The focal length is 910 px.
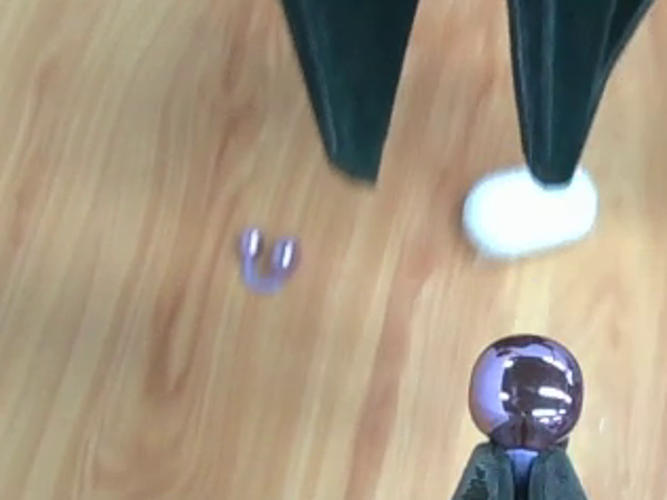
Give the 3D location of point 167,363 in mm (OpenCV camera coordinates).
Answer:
(-71, 51, 426)

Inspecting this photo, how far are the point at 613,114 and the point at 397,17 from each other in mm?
292

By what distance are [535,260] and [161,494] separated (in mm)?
205

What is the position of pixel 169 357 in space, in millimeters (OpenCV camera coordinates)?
(-70, 49, 427)

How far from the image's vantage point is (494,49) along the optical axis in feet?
1.626

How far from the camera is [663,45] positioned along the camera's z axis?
1.647ft

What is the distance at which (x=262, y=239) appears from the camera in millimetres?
449

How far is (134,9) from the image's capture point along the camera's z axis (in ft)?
1.621

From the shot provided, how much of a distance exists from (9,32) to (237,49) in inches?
4.08

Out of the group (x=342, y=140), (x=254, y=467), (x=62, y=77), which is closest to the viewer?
(x=342, y=140)

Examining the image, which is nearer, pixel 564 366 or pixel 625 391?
pixel 564 366

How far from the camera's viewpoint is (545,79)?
17.4 centimetres

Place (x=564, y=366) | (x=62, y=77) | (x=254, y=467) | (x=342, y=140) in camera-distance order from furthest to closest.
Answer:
(x=62, y=77) → (x=254, y=467) → (x=342, y=140) → (x=564, y=366)

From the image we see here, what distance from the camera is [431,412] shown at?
16.50 inches

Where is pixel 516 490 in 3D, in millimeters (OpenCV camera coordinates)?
(25, 33, 120)

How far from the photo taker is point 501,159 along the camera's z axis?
0.471 meters

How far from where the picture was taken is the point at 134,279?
1.444 ft

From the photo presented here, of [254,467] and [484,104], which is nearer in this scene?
[254,467]

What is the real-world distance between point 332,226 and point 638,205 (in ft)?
0.519

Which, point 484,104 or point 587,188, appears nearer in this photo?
point 587,188

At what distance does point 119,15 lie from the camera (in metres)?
0.492

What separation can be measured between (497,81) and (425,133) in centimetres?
5.2

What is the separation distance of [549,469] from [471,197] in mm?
326
